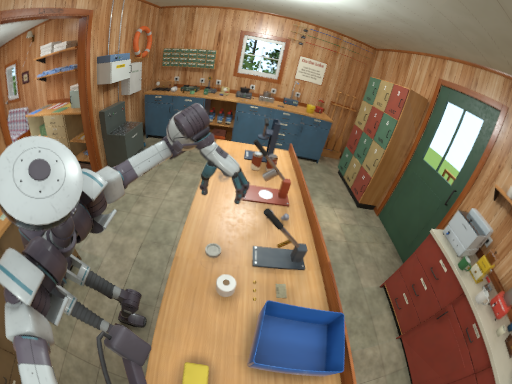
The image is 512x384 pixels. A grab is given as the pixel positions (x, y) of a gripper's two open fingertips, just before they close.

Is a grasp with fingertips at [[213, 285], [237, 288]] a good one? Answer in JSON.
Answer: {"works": true}

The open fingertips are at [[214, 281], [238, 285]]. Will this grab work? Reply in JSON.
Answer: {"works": true}

